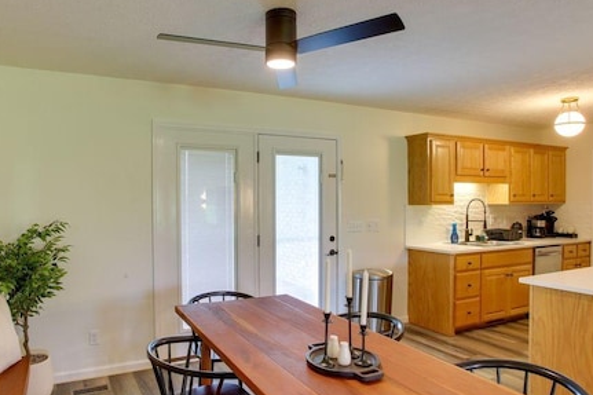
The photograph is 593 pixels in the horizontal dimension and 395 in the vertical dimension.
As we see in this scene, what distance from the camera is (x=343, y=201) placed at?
14.9ft

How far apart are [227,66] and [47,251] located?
1.78 meters

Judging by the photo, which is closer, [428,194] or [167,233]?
[167,233]

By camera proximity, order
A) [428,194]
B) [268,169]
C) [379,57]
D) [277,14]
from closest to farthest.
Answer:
[277,14], [379,57], [268,169], [428,194]

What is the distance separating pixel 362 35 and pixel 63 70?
235cm

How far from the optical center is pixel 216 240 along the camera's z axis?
377 centimetres

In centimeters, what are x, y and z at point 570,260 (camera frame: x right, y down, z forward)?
(339, 80, 572)

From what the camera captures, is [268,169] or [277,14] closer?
[277,14]

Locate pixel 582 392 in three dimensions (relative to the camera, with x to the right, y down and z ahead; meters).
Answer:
(0.95, 0.65, 1.52)

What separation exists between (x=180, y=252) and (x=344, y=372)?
7.73 ft

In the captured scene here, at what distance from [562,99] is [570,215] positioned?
241cm

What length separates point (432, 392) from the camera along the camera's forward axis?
1.45m

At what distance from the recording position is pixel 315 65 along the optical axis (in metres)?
3.21

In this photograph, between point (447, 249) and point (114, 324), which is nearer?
point (114, 324)

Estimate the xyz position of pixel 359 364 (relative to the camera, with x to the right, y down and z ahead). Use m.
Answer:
(0.23, 0.62, 1.63)

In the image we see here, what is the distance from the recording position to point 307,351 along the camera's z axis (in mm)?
1806

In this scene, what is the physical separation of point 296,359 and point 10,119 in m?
2.71

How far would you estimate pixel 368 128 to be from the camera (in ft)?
15.5

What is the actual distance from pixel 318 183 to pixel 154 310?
196 cm

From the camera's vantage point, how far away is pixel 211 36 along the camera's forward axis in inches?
101

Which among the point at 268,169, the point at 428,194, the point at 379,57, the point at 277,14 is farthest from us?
the point at 428,194

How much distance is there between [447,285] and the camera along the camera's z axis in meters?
4.55

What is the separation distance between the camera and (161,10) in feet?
7.29
